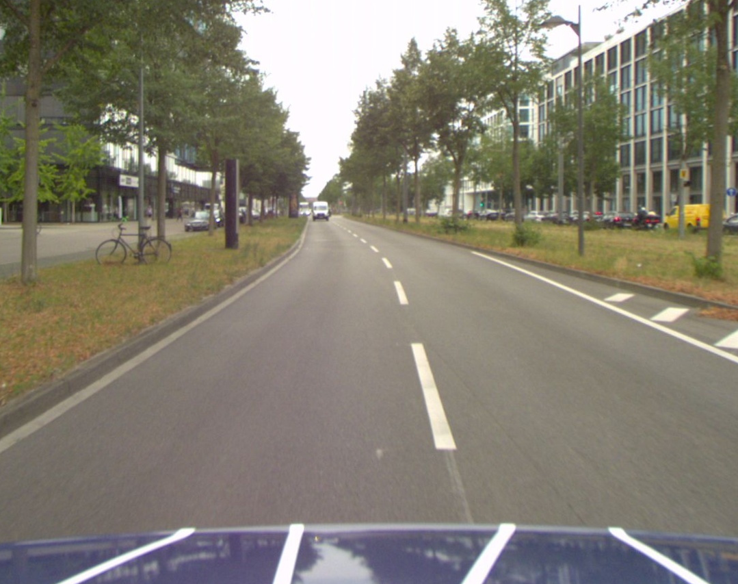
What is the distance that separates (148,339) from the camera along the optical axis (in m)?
7.36

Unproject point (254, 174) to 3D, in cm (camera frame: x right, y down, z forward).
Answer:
(-786, -793, 4063)

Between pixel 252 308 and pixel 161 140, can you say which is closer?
pixel 252 308

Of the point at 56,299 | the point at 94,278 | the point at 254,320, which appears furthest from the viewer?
the point at 94,278

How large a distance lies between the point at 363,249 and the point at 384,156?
91.9 feet

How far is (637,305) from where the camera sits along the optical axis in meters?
10.4

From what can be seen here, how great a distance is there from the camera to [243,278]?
13.1m

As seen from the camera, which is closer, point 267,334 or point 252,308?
point 267,334

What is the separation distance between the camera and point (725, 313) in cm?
898

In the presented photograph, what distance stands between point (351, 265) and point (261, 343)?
9.32 m

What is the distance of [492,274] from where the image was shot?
14778 mm

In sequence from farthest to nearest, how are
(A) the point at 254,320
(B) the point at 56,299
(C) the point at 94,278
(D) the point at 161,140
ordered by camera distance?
1. (D) the point at 161,140
2. (C) the point at 94,278
3. (B) the point at 56,299
4. (A) the point at 254,320

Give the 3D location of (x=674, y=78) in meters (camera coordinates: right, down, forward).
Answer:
(14.01, -10.06, 29.86)

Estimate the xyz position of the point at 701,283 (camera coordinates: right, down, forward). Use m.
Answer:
(5.62, -0.23, 11.56)

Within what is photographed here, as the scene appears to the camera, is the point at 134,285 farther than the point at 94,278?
No

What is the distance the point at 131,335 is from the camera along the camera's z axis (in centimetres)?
720

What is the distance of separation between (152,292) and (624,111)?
117 ft

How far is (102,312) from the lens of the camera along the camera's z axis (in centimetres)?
871

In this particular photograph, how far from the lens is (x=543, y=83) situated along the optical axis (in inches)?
825

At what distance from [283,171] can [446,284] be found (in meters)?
36.9

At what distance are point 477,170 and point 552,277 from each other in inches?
2298

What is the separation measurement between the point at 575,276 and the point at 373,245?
12.8 meters

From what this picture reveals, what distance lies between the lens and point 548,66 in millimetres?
19270
